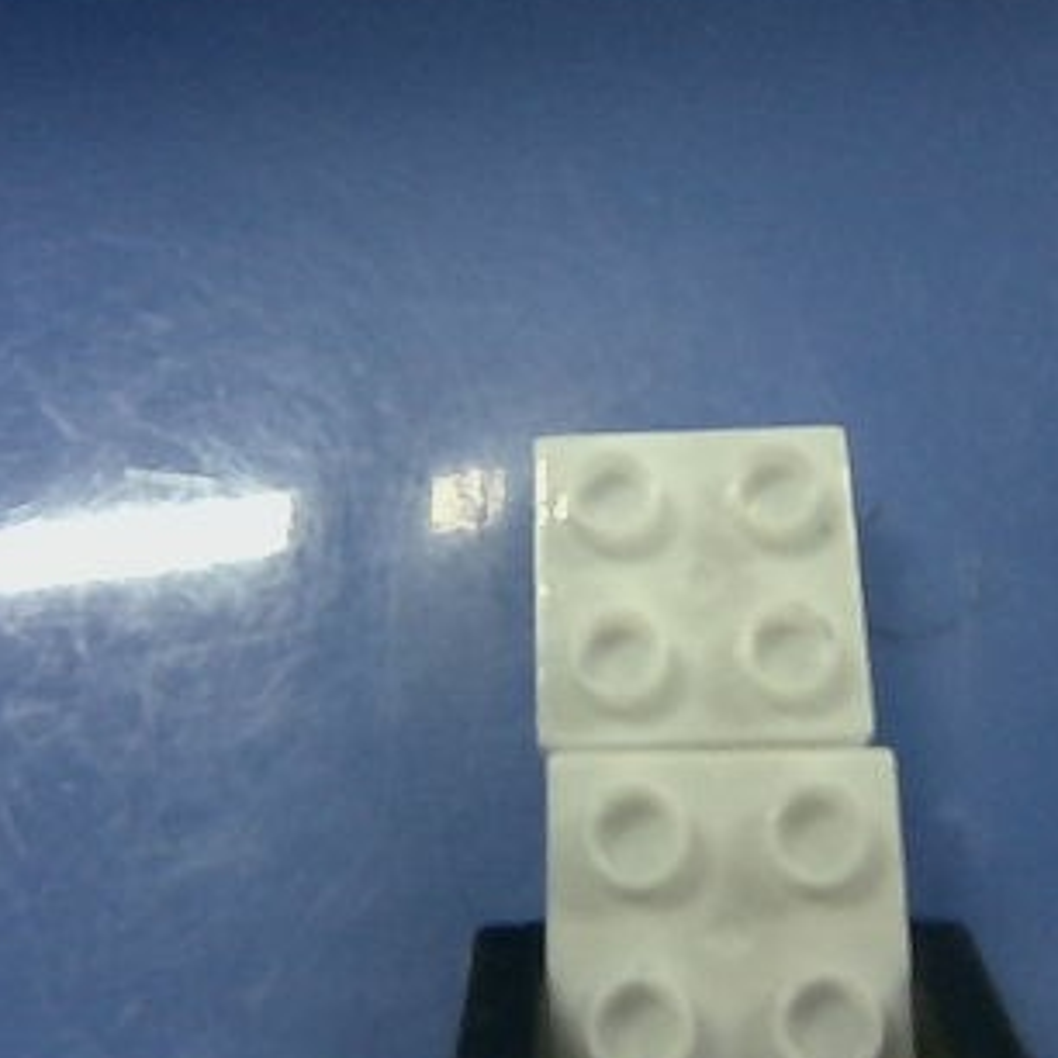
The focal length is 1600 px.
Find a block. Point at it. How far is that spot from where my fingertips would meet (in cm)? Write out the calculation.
Where the fingertips would meet: at (724, 1035), depth ≈ 16.0 cm
Block: at (727, 921), depth ≈ 14.4 cm
Forward = object depth - fingertip depth = 14.4 - 16.0 = -1.6 cm
Right of the fingertips ≈ -0.1 cm
Down from the fingertips ≈ -1.6 cm
Total distance = sqrt(forward^2 + right^2 + down^2) = sqrt((-1.6)^2 + (-0.1)^2 + (-1.6)^2) = 2.3 cm
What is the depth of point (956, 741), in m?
0.17
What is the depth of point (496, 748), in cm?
17.2
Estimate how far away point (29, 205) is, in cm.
20.0
